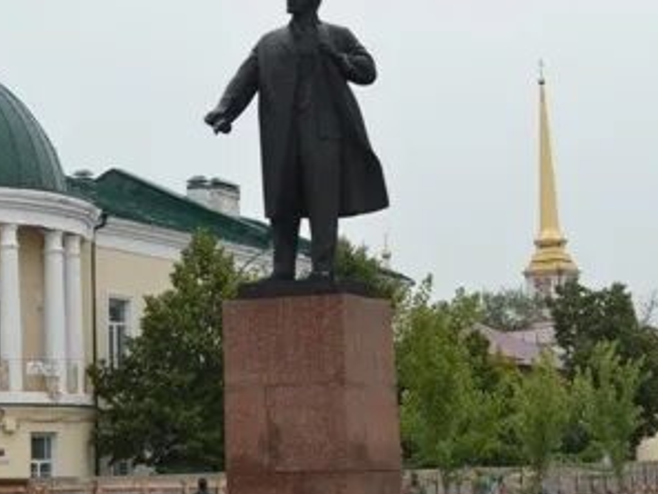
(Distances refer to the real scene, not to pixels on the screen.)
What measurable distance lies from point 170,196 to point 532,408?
16256 millimetres

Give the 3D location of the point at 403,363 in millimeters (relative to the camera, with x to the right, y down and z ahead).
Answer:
(1866, 2929, 42432)

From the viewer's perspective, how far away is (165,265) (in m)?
52.4

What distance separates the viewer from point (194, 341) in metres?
44.7

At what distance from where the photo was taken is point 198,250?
46441 mm

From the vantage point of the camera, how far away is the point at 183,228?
53.8 metres

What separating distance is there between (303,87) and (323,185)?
0.91 metres

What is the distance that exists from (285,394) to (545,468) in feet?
116

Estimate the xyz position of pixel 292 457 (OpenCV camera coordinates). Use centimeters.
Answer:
(-31, 179, 1439)

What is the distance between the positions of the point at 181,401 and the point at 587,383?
14764 mm

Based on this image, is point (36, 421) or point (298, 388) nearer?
point (298, 388)

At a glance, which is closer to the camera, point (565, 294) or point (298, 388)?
point (298, 388)

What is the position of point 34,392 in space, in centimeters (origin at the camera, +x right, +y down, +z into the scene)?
(-784, 387, 4478)

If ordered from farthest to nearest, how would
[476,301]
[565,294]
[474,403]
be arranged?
1. [565,294]
2. [476,301]
3. [474,403]

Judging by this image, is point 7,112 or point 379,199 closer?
point 379,199

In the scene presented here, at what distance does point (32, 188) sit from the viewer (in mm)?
44793

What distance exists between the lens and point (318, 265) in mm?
15156

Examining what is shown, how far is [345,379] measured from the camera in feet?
47.4

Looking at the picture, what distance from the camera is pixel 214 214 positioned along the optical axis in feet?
187

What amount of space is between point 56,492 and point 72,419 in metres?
12.2

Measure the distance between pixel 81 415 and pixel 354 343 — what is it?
32.1 meters

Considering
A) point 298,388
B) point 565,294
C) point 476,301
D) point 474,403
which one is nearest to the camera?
point 298,388

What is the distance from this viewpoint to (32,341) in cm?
4624
